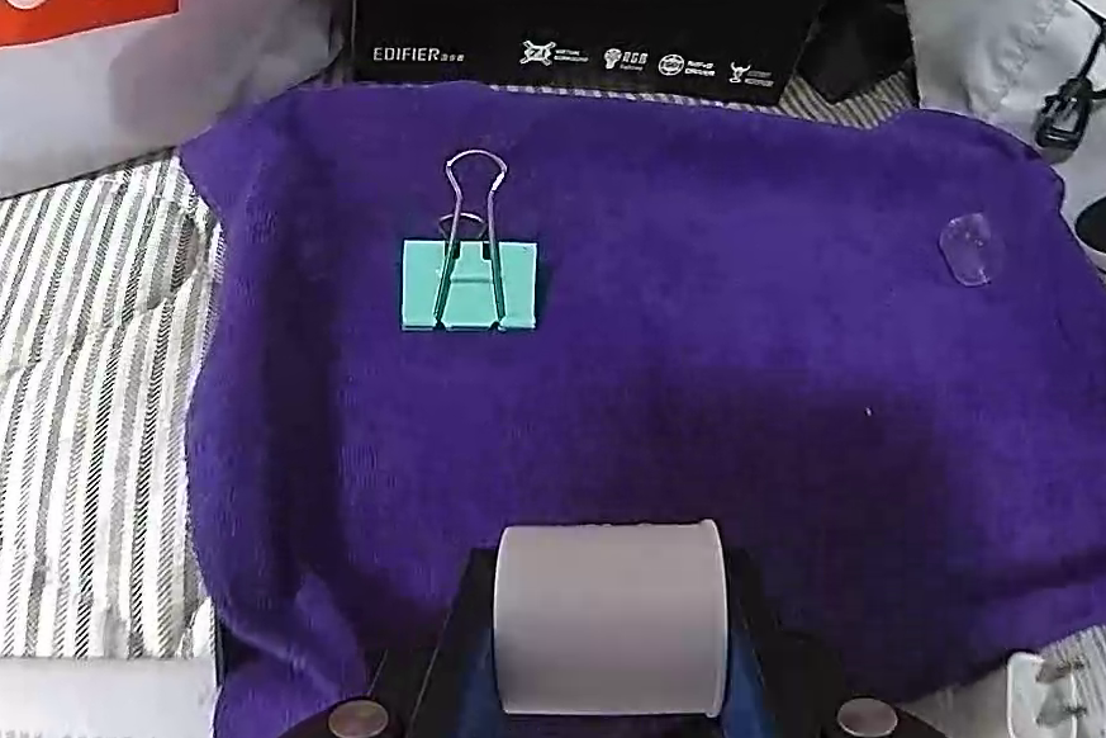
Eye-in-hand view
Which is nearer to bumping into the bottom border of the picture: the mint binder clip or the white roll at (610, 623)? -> the white roll
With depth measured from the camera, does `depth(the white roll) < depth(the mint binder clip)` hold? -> yes
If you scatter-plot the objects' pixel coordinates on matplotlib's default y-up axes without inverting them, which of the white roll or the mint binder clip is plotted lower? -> the mint binder clip
